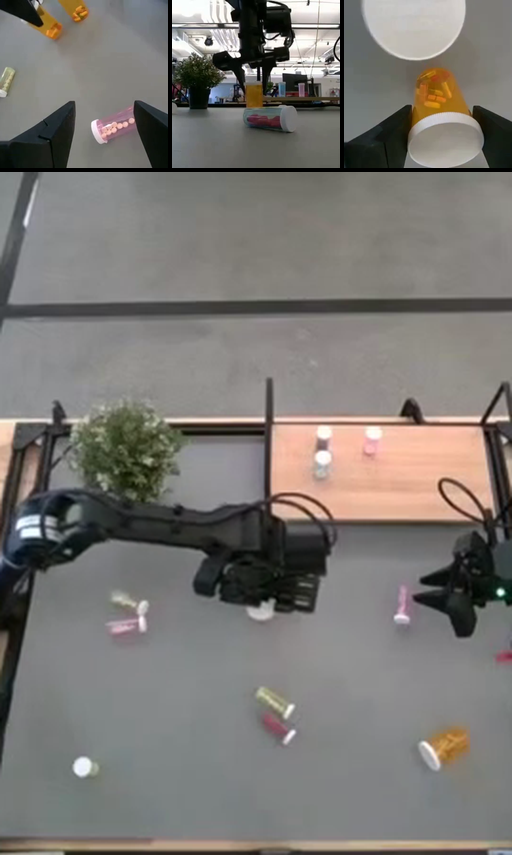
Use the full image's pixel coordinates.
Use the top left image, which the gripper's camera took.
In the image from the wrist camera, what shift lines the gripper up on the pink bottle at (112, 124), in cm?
right: 0.9, down: 4.7

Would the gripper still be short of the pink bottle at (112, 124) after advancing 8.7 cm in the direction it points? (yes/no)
No.

